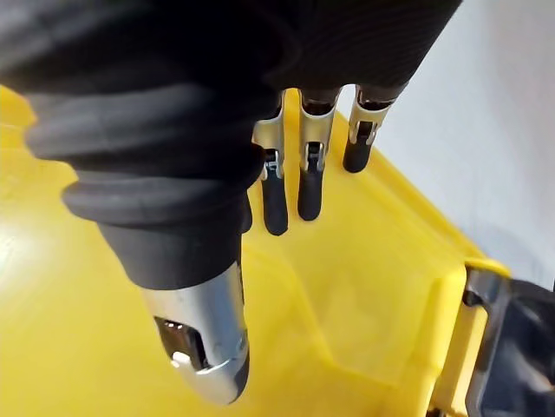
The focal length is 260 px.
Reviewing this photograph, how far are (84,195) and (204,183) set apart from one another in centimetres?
2.2

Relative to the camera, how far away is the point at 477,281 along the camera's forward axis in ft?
0.647

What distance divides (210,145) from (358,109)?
113 mm

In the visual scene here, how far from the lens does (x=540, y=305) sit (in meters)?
0.190

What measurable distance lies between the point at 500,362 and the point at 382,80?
0.213 metres

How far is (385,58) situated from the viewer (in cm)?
6.7

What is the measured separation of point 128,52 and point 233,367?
0.076m

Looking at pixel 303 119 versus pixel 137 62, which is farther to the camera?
pixel 303 119

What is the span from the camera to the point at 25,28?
35 millimetres

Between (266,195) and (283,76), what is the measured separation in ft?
0.369

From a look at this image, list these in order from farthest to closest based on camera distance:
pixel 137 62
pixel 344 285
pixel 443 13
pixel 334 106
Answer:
1. pixel 344 285
2. pixel 334 106
3. pixel 443 13
4. pixel 137 62

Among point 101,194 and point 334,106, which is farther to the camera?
point 334,106

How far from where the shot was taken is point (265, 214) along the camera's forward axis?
6.45 inches

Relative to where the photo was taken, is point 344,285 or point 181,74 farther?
point 344,285

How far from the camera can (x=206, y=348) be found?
67mm

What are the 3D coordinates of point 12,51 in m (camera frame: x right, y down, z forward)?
(-0.037, -0.024, 0.036)

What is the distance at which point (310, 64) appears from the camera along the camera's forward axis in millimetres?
64

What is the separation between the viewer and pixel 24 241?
122 millimetres

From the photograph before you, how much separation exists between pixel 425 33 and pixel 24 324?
19.0 centimetres

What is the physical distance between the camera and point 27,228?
0.123 meters

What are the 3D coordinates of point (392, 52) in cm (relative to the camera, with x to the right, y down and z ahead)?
(3.1, -4.2, 6.6)

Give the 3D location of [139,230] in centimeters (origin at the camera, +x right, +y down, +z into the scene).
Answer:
(-2.6, 0.2, 5.1)

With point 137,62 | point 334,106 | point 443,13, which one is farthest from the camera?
point 334,106
